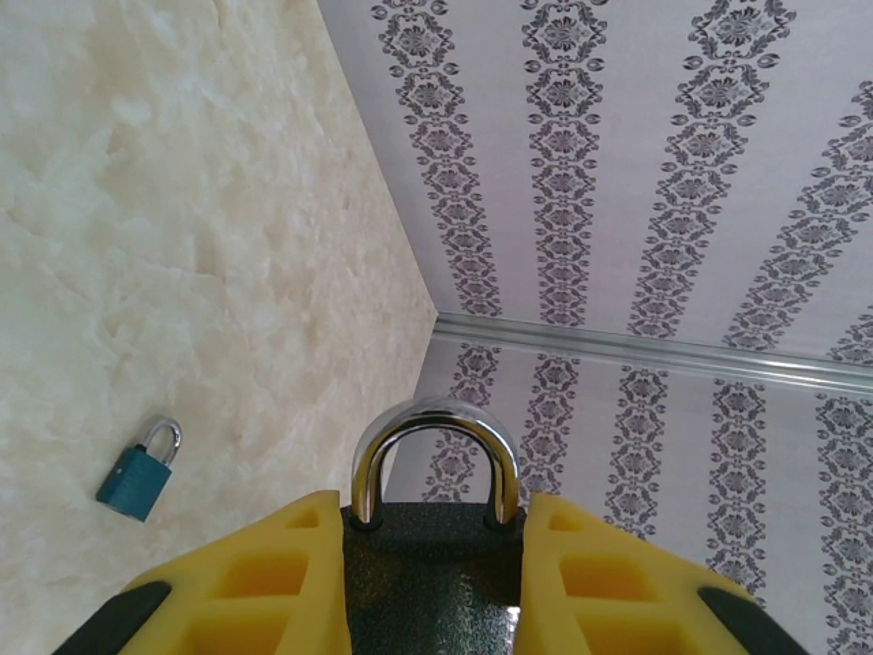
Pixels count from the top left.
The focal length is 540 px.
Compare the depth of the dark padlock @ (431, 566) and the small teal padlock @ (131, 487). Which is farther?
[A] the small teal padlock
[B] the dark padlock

[A] the small teal padlock

